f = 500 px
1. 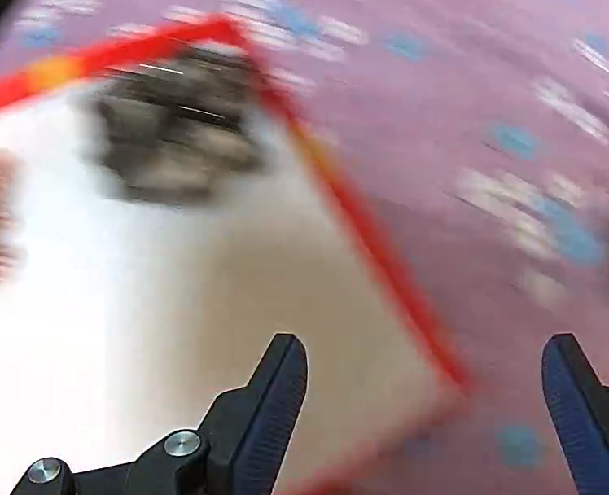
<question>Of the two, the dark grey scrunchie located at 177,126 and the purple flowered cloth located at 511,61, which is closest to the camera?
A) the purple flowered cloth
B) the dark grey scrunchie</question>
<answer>B</answer>
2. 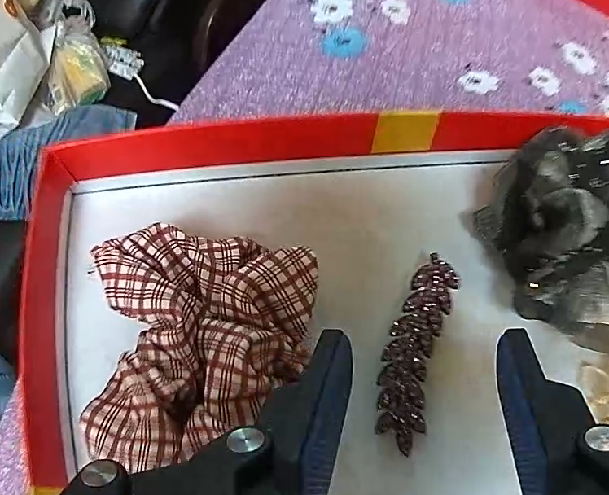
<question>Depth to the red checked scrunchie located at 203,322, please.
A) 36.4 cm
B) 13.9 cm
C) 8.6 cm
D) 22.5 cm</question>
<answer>B</answer>
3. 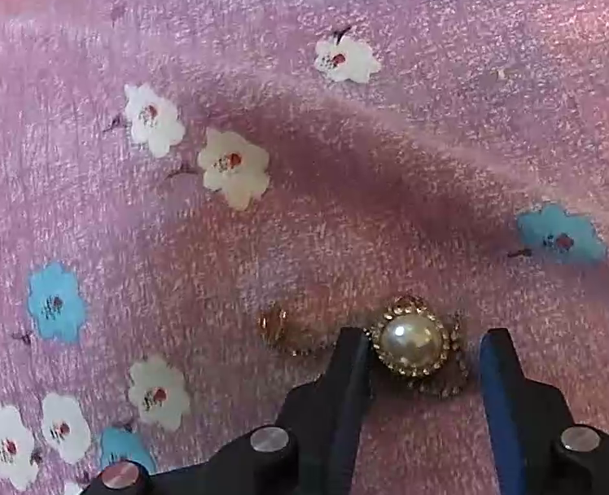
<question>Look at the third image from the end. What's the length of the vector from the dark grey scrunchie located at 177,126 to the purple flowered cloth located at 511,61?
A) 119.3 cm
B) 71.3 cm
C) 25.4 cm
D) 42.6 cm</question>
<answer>C</answer>
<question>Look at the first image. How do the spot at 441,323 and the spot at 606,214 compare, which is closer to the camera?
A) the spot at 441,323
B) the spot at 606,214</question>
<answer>A</answer>
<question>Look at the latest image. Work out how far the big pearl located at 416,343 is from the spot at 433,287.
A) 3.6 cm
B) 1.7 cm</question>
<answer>B</answer>
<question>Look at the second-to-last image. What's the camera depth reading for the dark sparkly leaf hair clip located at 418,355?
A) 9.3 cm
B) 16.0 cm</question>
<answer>B</answer>
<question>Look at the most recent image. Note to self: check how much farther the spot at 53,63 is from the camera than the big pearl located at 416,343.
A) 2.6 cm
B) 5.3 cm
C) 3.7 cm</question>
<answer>B</answer>
